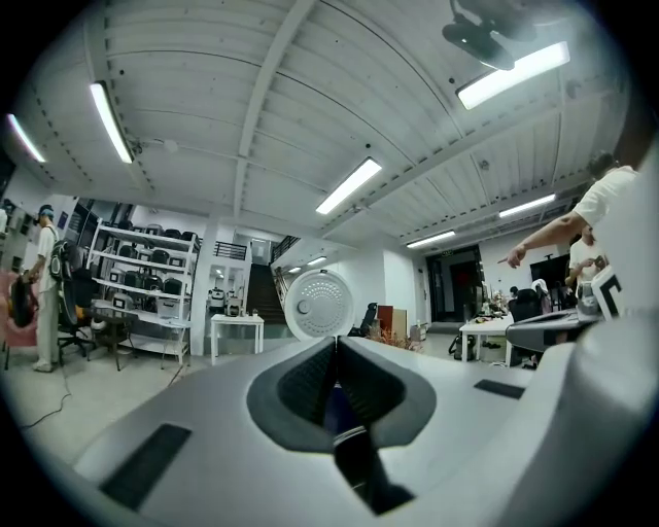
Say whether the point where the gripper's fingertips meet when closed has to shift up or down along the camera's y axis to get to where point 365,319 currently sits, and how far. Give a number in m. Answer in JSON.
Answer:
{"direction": "down", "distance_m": 1.139}

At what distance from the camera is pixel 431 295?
4600mm

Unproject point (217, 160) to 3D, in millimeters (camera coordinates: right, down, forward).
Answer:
(-1604, -1422, 1634)

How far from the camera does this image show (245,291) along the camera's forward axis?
14.473ft

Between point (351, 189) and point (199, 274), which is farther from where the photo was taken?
point (199, 274)

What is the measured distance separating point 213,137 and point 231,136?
23.9cm

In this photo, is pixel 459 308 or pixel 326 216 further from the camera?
pixel 459 308

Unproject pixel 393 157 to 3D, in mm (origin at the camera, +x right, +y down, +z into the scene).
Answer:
(786, -1353, 1722)

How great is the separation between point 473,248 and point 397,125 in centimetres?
445.7

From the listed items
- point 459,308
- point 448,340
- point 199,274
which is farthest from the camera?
point 459,308

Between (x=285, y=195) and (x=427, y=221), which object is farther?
(x=427, y=221)

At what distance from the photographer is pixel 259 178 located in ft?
6.895

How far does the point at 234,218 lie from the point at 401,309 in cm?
434.1

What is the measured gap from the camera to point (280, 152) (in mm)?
1682

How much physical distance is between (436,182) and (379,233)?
195.2 centimetres

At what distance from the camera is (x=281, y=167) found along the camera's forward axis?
1.922 metres

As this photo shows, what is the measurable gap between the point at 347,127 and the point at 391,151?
63.8 centimetres

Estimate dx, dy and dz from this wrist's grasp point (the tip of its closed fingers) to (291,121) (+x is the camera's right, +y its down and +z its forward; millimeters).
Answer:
(-447, -1549, 1183)

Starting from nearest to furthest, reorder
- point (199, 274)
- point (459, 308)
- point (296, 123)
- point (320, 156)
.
1. point (296, 123)
2. point (320, 156)
3. point (199, 274)
4. point (459, 308)

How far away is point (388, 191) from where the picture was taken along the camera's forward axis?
2175 mm

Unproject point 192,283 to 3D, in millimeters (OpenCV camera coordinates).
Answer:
(-2517, 386, 2199)

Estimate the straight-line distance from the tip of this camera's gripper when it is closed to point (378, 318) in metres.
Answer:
3.670

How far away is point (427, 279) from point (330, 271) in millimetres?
5266

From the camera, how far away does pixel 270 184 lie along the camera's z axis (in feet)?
7.392

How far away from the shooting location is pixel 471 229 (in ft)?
10.290

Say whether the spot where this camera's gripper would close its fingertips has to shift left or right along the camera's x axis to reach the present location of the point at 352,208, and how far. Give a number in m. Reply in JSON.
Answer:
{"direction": "right", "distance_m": 0.298}

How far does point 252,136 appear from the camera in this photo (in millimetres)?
1400
